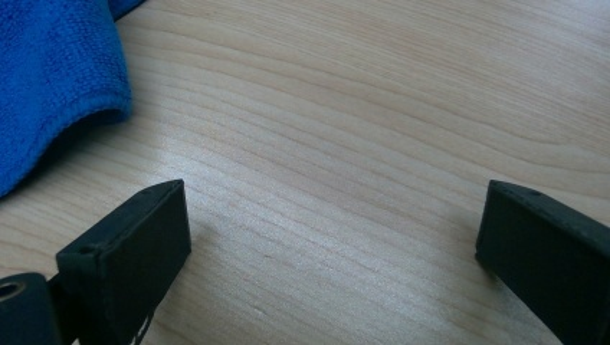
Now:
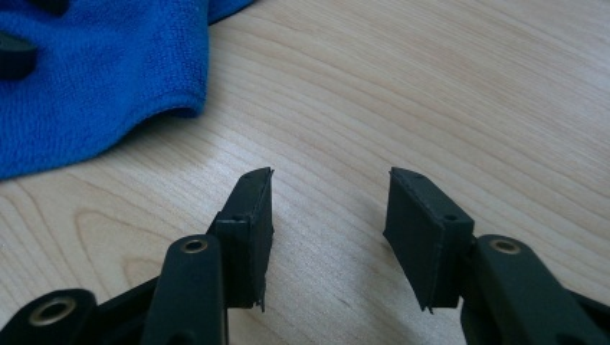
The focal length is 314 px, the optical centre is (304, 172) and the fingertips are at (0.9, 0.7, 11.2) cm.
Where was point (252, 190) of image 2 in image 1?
[136, 210]
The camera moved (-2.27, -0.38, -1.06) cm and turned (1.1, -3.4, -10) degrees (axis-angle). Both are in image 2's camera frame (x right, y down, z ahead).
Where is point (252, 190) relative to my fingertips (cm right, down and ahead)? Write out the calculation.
In image 1: (136, 210)
Lens distortion: small
With the camera's turn undone = (136, 210) rotated by (-1.1, 3.4, 10) degrees = (155, 188)
Shift in x = 155 − 252 = -97 px
Pixels from centre = 155 − 304 = -149 px
Depth = (focal length × move right − pixels from centre × move ahead) / shift = (314 × (-2.27) − (-149) × (-1.06)) / (-97) = (-712.78 − 157.94) / (-97) = -870.72 / (-97) = 9.0 cm
Right of the camera = (x − centre x) × depth / focal length = (252 − 304) × 9.0 / 314 = -1.5 cm
Down from the camera = (y − centre y) × depth / focal length = (190 − 172) × 9.0 / 314 = 0.5 cm
From the fingertips = (right, down, depth) − fingertips = (-1.5, 0.5, 9.0) − (0.9, 0.7, 11.2) = (-2.4, -0.2, -2.2) cm
Is that point where the fingertips would close? maybe
